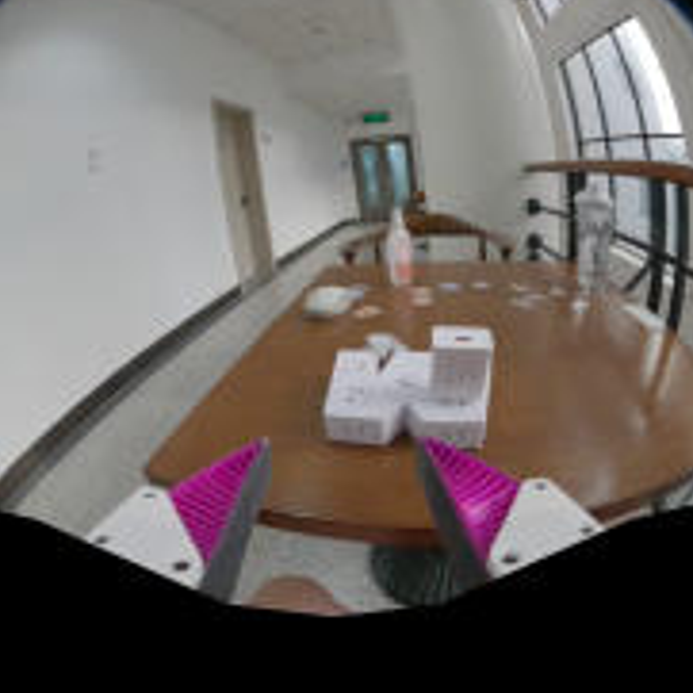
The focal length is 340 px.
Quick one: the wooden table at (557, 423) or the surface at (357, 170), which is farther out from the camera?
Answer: It would be the surface at (357, 170).
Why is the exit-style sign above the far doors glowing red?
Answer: It's green, not red.
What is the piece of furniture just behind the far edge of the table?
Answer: It is a wooden chair with a curved back.
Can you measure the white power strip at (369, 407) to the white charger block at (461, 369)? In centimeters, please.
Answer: Around 8.2 cm, point to point.
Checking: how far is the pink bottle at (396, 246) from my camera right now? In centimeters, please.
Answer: That's 61.1 cm.
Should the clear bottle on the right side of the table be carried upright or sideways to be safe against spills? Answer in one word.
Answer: Upright
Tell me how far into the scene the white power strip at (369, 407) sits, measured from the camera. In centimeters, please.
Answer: The depth is 27.6 cm.
